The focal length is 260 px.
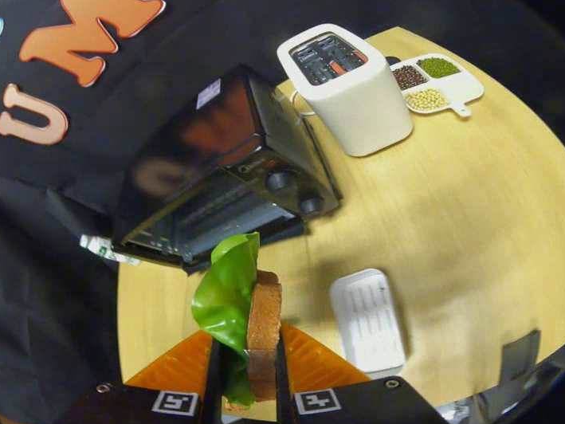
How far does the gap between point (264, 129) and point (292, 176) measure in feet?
0.207

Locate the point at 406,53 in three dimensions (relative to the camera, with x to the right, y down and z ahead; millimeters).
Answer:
(284, -386, 413)

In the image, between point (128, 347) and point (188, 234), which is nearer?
point (188, 234)

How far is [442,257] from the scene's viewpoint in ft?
0.912

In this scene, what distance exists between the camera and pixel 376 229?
1.120ft

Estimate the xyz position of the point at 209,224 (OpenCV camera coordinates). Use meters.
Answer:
(-0.135, 0.026, 0.470)

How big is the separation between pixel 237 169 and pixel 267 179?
0.035 metres

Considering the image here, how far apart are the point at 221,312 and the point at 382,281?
25.0 centimetres

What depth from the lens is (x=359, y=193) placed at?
1.225 feet

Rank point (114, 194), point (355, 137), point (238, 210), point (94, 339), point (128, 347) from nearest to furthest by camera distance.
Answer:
1. point (355, 137)
2. point (238, 210)
3. point (128, 347)
4. point (94, 339)
5. point (114, 194)

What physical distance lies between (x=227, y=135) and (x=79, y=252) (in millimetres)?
1084

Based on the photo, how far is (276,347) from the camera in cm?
10.7

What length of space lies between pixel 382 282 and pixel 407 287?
3.5 cm

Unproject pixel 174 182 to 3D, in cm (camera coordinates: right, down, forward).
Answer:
(-13.3, -4.4, 30.4)

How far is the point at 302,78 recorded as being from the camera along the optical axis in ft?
1.020

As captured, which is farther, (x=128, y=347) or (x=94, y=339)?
(x=94, y=339)

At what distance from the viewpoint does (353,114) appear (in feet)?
0.976

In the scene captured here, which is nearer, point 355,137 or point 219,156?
point 219,156

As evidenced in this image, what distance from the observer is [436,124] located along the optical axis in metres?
0.330

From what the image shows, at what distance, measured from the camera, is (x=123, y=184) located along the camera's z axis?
0.413 m

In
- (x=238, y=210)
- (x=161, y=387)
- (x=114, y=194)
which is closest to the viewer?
(x=161, y=387)

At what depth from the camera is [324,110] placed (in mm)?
296

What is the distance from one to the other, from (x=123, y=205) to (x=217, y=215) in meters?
0.172
